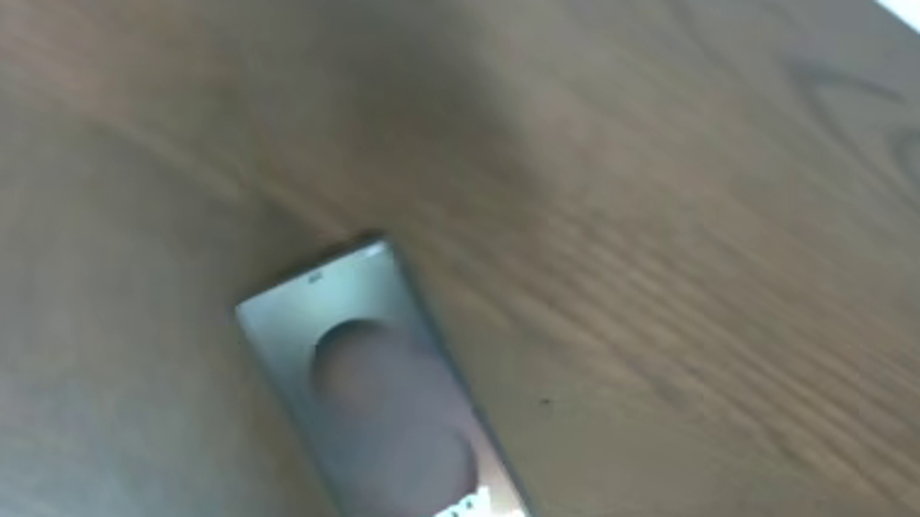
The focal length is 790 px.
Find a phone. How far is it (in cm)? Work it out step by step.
Pixel: (421, 484)
Endpoints: (319, 468), (467, 393)
Apparent span = √((467 − 319)² + (468 − 393)²) = 166 px
Actual span ≈ 7.4 cm
Depth = focal length × actual span ÷ apparent span = 790 × 7.4 ÷ 166 = 35.2 cm
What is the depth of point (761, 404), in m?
0.459
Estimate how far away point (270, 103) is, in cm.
36.8
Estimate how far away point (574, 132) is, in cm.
43.8
